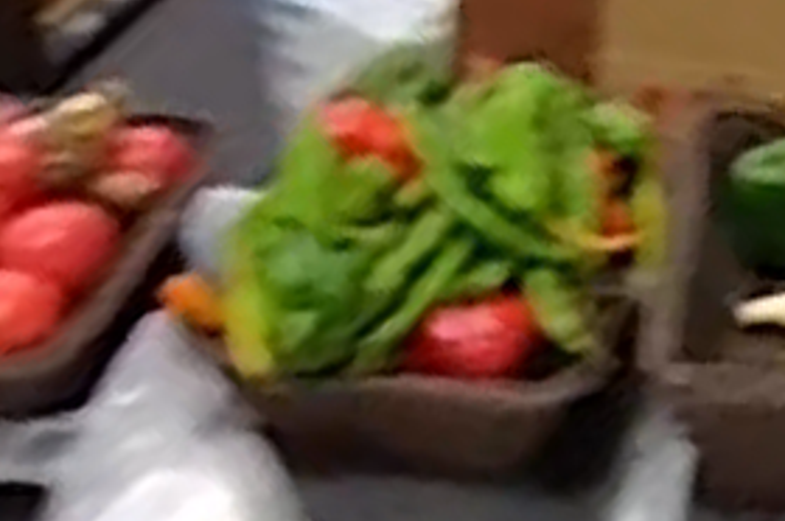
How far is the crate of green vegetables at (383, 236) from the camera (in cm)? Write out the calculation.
Opposite edges: (186, 249), (659, 249)
Real size ≈ 29.1 cm
Apparent size = 659 - 186 = 473 px
Focal length ≈ 2090 px
Depth = focal length × real size / apparent size = 2090 × 29.1 / 473 = 128.6 cm
